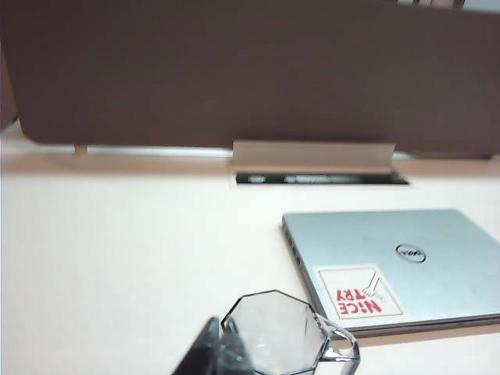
**whats the distance gripper tips -> the white sticker
Report lengths in centimetres. No need to be exact.**
37 cm

**Project the fingertip-to-laptop near (384, 273) vector onto the approach axis: how long is it (centimetres)? No need to be exact.**
29 cm

**How far left or right should I steer the arm to line up with the laptop near (384, 273) (centimetres)? No need to be exact.**
right 17 cm

